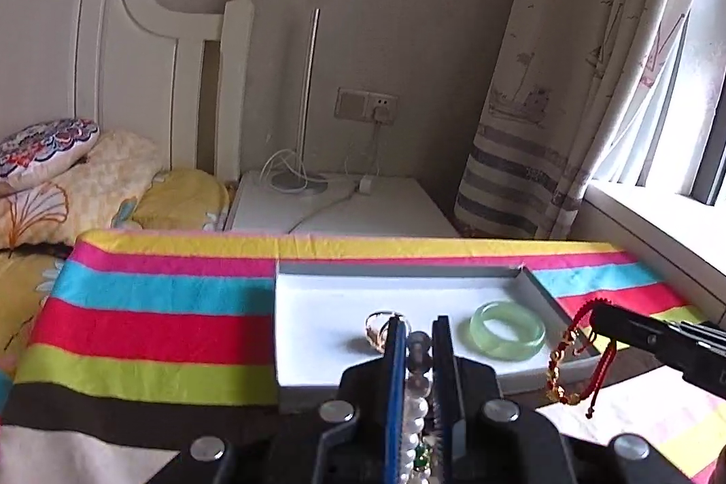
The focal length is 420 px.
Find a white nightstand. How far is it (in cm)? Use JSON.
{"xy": [395, 208], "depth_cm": 104.5}
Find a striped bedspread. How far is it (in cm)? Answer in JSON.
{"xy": [150, 349], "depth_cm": 29.6}
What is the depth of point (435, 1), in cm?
106.6
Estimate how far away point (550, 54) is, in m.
0.889
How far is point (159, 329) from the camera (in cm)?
32.2
